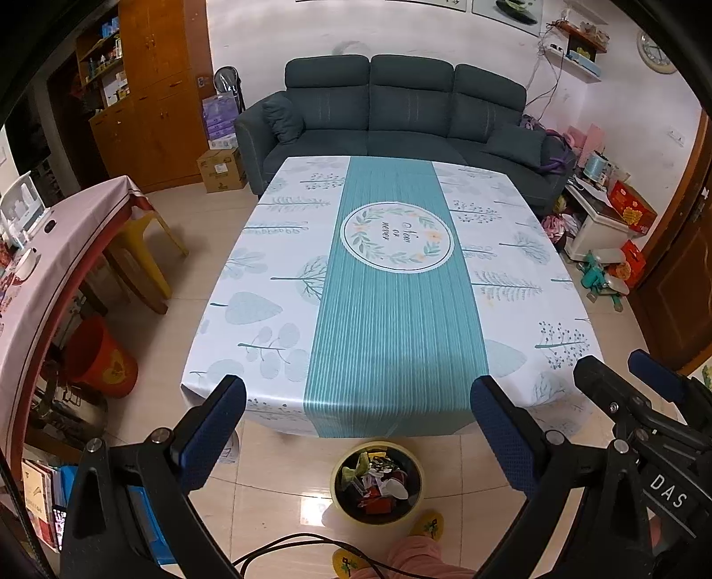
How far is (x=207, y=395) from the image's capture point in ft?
0.98

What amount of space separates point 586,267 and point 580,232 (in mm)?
227

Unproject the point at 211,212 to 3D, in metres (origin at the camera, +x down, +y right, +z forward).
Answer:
(-0.617, -0.989, 1.633)

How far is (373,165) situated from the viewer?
63.7 cm

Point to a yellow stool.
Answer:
(142, 249)

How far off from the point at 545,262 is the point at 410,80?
165.0cm

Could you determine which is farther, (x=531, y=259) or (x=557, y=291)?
(x=531, y=259)

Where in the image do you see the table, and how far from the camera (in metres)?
(386,285), 0.395 metres

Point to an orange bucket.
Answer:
(103, 360)

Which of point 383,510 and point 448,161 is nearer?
point 383,510

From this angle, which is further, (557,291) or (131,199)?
(131,199)

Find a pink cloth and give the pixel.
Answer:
(54,249)

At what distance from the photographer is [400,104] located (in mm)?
1459

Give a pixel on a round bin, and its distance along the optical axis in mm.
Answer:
(376, 483), 647 mm

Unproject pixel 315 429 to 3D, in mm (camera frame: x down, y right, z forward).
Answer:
(192, -60, 378)

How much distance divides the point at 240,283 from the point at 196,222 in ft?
5.13

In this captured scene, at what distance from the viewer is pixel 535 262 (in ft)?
1.42

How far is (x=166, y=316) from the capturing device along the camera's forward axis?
3.696 feet

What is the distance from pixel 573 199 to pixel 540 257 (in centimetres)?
162.9

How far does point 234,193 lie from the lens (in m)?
1.77

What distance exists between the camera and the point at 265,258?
42.8cm

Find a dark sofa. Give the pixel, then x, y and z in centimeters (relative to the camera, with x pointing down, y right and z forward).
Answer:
(400,116), at (-123.8, 30.1, 151.2)

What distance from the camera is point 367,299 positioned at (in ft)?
1.25
